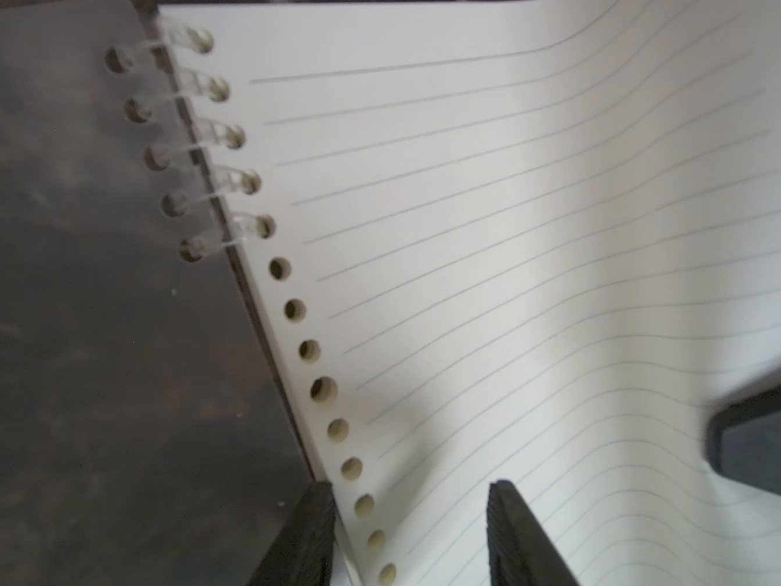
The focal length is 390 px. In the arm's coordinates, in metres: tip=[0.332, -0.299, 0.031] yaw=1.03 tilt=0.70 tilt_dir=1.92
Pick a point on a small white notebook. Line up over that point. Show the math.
Small white notebook: at (547, 199)
Spot straight below the gripper: (383, 478)
Error right in the picture ≈ 0.051 m
Error up in the picture ≈ 0.076 m
Picture right, in the arm's axes = (cos(yaw), sin(yaw)) = (cos(1.03), sin(1.03)) = (0.515, 0.857)
Picture up, in the arm's axes = (-sin(yaw), cos(yaw)) = (-0.857, 0.515)
Move = error right * picture right + error up * picture up = 0.051 * (0.515, 0.857) + 0.076 * (-0.857, 0.515) = (-0.039, 0.083) m
Target = tip + move = (0.332, -0.299) + (-0.039, 0.083) = (0.293, -0.216) m
Distance to move = sqrt((-0.039)^2 + 0.083^2) = 0.092 m
Lined up already (within 0.02 m)? 0.092 >= 0.02, so no
